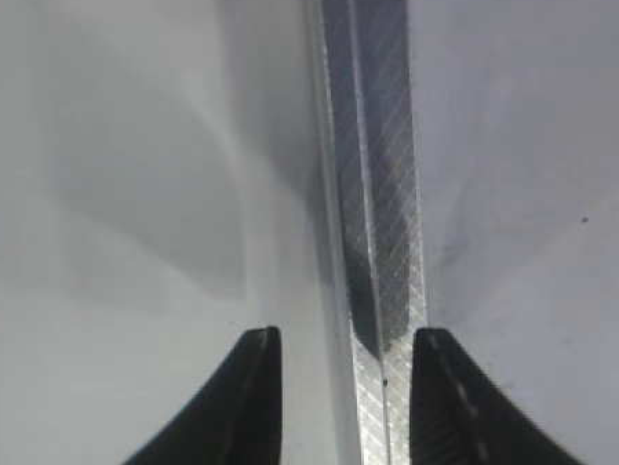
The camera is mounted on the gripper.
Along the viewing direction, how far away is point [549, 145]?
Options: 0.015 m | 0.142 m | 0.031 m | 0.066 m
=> 0.142 m
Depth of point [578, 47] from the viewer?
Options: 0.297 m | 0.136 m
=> 0.136 m
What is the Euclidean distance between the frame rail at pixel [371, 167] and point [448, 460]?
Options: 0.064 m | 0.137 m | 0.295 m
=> 0.064 m
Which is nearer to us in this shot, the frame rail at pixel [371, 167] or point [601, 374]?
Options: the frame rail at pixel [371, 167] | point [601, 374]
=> the frame rail at pixel [371, 167]
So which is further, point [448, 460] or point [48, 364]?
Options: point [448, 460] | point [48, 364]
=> point [48, 364]
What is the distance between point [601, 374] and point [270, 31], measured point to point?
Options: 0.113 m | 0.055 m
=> 0.113 m
